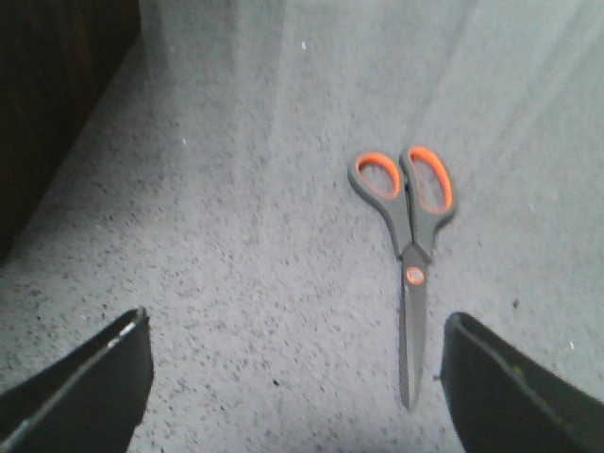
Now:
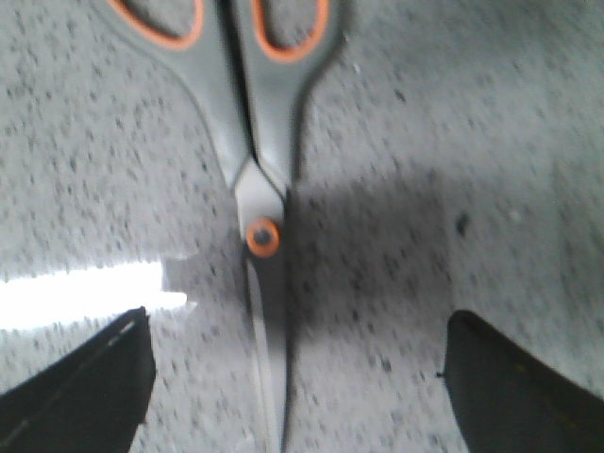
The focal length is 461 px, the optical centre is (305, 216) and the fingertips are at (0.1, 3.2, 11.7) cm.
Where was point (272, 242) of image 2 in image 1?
[419, 277]
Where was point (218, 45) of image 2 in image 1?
[403, 200]
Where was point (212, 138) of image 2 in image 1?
[395, 234]
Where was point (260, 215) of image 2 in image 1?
[414, 265]
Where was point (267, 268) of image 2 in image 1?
[416, 290]
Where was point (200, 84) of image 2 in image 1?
[393, 211]
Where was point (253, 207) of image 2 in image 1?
[411, 261]
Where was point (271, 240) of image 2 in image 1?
[419, 277]
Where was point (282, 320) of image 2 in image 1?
[421, 322]
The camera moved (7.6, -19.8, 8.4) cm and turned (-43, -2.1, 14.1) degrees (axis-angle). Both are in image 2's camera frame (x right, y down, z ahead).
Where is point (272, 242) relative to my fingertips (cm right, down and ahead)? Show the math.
Same point in image 1: (419, 277)
Lens distortion: small
Corrected for the turn = (419, 277) rotated by (43, 2.1, -14.1) degrees = (431, -155)
Shift in y = -155 − 242 = -397 px
Pixels from centre = -155 − 216 = -371 px
Depth = (focal length × move down − pixels from centre × move ahead) ÷ shift = (461 × (-19.8) − (-371) × 8.4) ÷ (-397) = (-9127.8 − (-3116.4)) ÷ (-397) = -6011.4 ÷ (-397) = 15.1 cm
Right of the camera = (x − centre x) × depth ÷ focal length = (272 − 305) × 15.1 ÷ 461 = -1.1 cm
Down from the camera = (y − centre y) × depth ÷ focal length = (242 − 216) × 15.1 ÷ 461 = 0.9 cm
From the fingertips = (right, down, depth) − fingertips = (-1.1, 0.9, 15.1) − (0.1, 3.2, 11.7) = (-1.2, -2.3, 3.4) cm
Would the fingertips close on that exact spot? no
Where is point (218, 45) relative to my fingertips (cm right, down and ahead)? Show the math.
Same point in image 1: (403, 200)
Lens distortion: small
Corrected for the turn = (403, 200) rotated by (43, 2.1, -14.1) degrees = (402, -288)
Shift in y = -288 − 45 = -333 px
Pixels from centre = -288 − 216 = -504 px
Depth = (focal length × move down − pixels from centre × move ahead) ÷ shift = (461 × (-19.8) − (-504) × 8.4) ÷ (-333) = (-9127.8 − (-4233.6)) ÷ (-333) = -4894.2 ÷ (-333) = 14.7 cm
Right of the camera = (x − centre x) × depth ÷ focal length = (218 − 305) × 14.7 ÷ 461 = -2.8 cm
Down from the camera = (y − centre y) × depth ÷ focal length = (45 − 216) × 14.7 ÷ 461 = -5.5 cm
From the fingertips = (right, down, depth) − fingertips = (-2.8, -5.5, 14.7) − (0.1, 3.2, 11.7) = (-2.9, -8.7, 3.0) cm
Would the fingertips close on that exact spot? no
